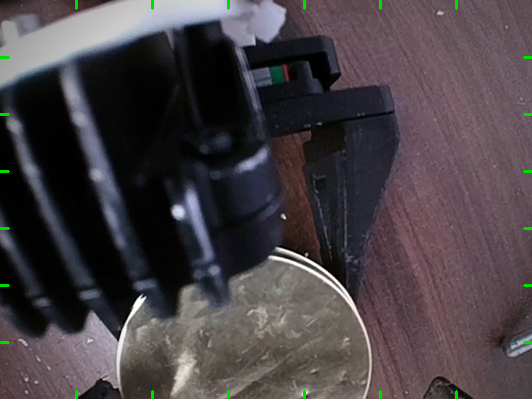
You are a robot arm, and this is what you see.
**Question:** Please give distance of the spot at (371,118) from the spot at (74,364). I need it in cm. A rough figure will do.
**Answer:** 19 cm.

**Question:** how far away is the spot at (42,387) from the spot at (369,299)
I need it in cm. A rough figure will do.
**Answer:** 19 cm.

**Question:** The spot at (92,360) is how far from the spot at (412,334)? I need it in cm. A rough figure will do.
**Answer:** 17 cm.

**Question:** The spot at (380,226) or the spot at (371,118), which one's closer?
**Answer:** The spot at (371,118).

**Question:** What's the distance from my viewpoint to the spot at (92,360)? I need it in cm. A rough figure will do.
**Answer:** 16 cm.

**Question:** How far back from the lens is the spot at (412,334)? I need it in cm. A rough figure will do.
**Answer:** 17 cm.

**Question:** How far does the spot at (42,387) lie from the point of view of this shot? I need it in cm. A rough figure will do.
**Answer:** 16 cm.

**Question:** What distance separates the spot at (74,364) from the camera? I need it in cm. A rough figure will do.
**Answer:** 16 cm.

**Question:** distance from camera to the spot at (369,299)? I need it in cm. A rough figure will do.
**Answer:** 17 cm.

